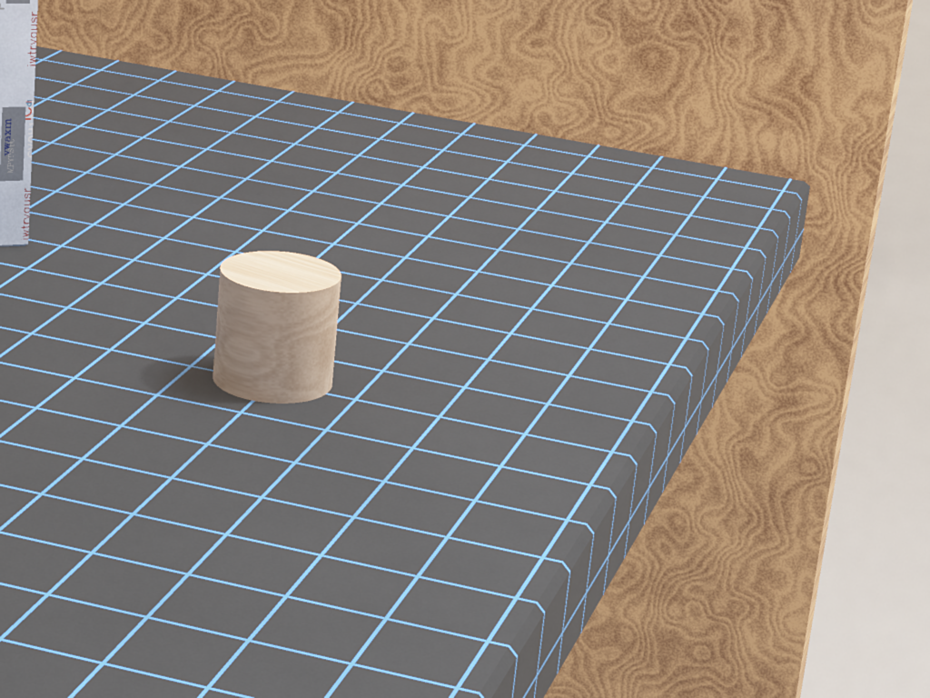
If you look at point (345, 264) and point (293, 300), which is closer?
point (293, 300)

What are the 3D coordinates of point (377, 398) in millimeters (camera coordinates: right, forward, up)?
(-22, 669, -13)

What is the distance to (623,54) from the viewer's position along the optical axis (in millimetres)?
1036

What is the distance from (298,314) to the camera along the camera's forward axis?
0.652m

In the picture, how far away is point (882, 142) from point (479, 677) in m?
0.531

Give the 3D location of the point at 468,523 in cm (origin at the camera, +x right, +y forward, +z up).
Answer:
(0.1, 60.3, -4.0)

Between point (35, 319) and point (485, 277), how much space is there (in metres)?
0.139

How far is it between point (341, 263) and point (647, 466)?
0.458ft

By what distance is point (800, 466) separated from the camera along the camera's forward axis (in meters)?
1.070

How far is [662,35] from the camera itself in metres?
1.029

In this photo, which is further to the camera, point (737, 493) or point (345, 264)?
point (737, 493)

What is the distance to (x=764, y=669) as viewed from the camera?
110.4cm

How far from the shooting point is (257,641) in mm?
539

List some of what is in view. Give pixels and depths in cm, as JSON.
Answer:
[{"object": "cylinder", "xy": [276, 326], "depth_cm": 65.2}]

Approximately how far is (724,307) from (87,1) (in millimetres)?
429

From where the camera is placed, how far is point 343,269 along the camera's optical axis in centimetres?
75.9

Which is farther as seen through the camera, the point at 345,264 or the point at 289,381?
the point at 345,264

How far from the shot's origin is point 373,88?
3.512 ft
